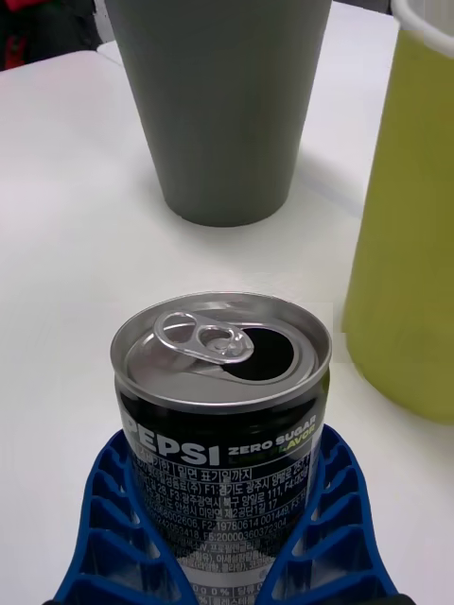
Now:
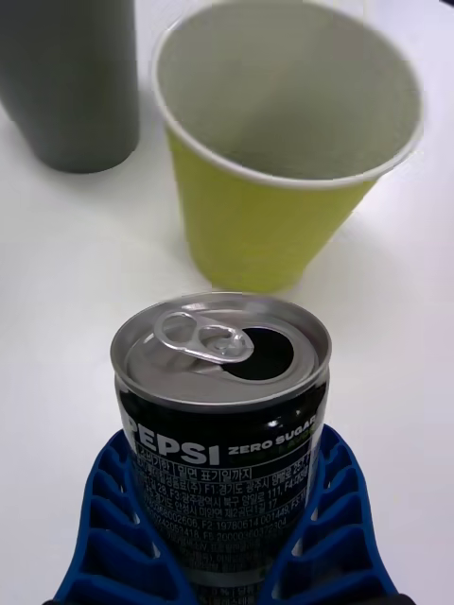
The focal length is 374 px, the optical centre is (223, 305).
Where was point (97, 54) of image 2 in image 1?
[281, 67]
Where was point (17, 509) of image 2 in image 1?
out of view
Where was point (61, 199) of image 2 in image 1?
[189, 248]
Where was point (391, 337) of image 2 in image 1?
out of view
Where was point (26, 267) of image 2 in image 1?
[129, 317]
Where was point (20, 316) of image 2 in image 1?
[104, 378]
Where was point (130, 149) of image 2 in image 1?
[280, 205]
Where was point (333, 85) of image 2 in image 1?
out of view
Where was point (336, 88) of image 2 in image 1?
out of view
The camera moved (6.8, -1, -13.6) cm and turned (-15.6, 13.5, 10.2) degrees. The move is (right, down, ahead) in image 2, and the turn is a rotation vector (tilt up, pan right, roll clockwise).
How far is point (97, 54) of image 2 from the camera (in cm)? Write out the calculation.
In image 1: (281, 67)
Lens distortion: too large to triangulate
Depth ≈ 36.2 cm
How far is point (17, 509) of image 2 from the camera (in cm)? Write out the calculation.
In image 1: out of view, so can't triangulate
Depth ≈ 33.4 cm
